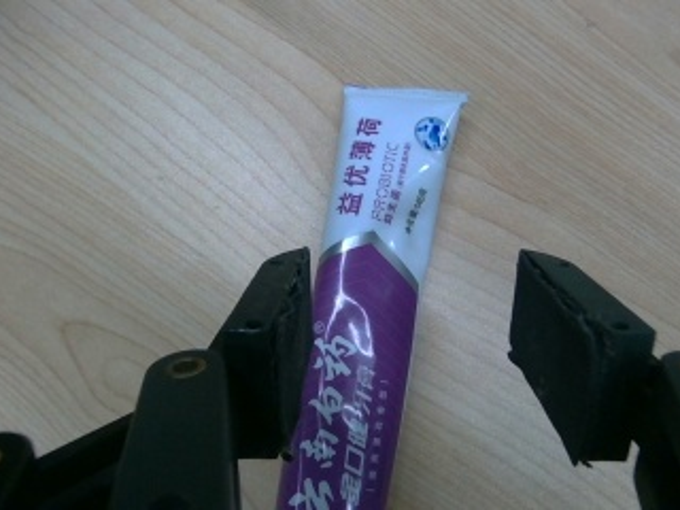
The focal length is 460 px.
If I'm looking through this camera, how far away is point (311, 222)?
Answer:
Close to 16.8 cm.
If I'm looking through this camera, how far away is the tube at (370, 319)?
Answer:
Close to 14.0 cm.
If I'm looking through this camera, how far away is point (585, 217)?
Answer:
Close to 16.6 cm.
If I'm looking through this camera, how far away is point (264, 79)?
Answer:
Close to 18.0 cm.
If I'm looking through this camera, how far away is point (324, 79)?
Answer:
Close to 18.0 cm.
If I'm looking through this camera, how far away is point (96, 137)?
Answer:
Close to 17.7 cm.
